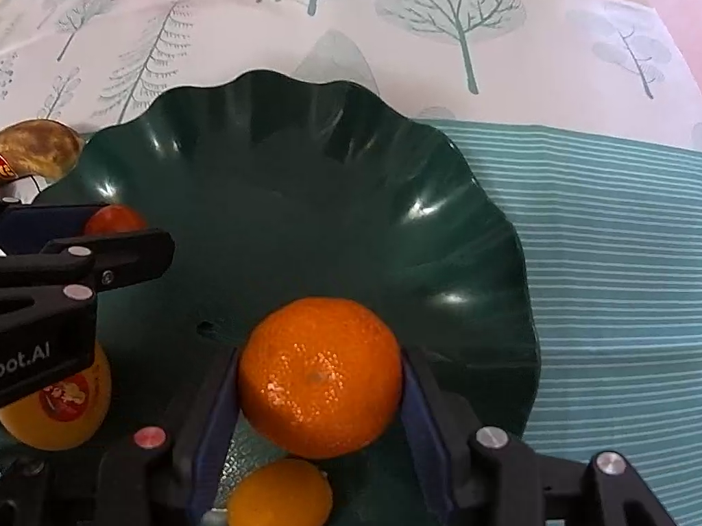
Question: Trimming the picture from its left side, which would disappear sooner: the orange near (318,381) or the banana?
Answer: The banana

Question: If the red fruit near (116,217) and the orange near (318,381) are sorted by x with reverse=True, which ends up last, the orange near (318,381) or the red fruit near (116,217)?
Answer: The red fruit

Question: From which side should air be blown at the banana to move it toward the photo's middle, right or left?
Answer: Left

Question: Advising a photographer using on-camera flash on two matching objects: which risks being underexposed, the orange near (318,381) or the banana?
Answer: The banana

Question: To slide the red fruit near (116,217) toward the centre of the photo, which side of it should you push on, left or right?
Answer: Left

